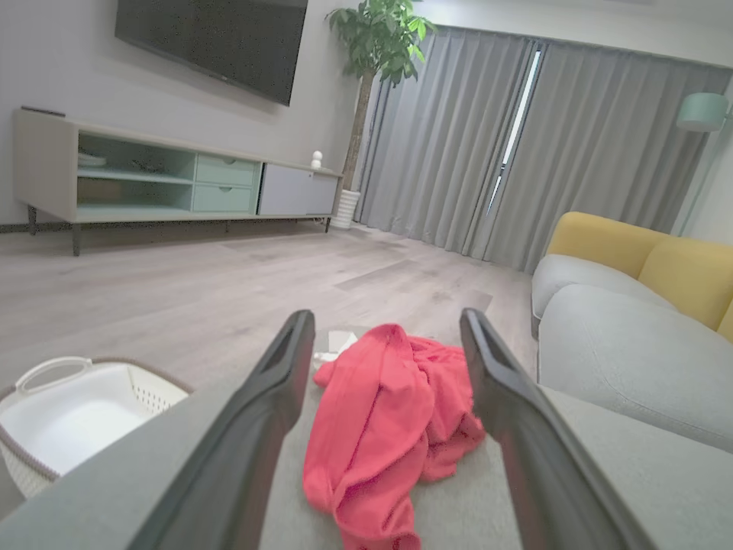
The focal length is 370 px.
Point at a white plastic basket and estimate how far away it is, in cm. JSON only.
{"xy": [59, 418], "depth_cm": 59.9}
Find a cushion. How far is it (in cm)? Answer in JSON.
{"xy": [632, 356], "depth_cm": 76.1}
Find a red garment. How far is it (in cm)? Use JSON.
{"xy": [398, 426], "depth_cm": 27.6}
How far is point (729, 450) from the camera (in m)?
0.566
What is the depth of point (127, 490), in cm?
23.8
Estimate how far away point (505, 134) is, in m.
3.466
